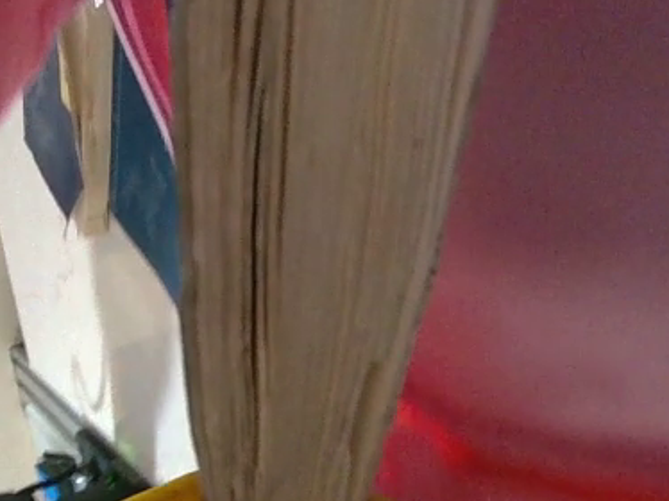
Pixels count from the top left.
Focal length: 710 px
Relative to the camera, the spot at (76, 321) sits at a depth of 56.5 centimetres.
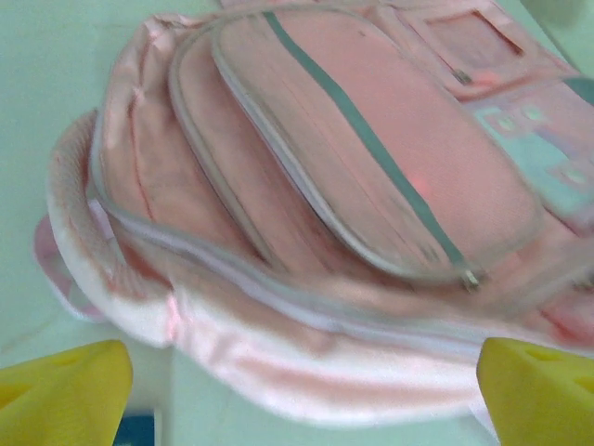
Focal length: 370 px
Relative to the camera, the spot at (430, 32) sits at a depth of 33.5 centimetres.
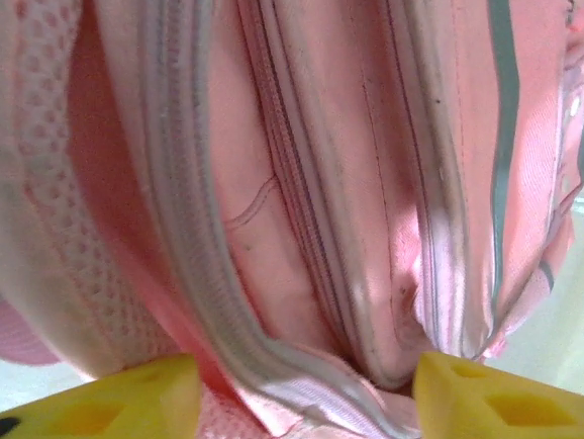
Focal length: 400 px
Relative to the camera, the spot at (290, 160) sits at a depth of 9.0 centimetres.
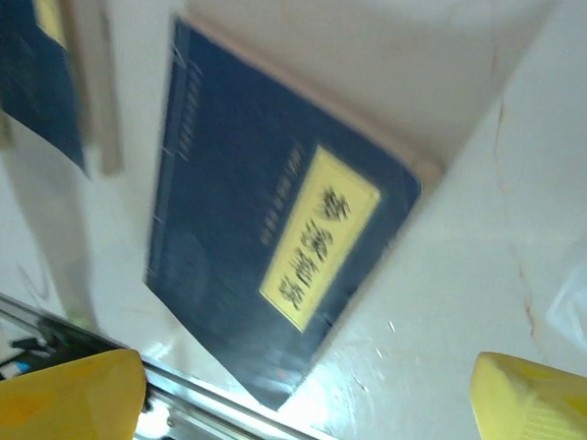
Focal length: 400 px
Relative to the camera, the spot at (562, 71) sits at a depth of 10.9 centimetres.
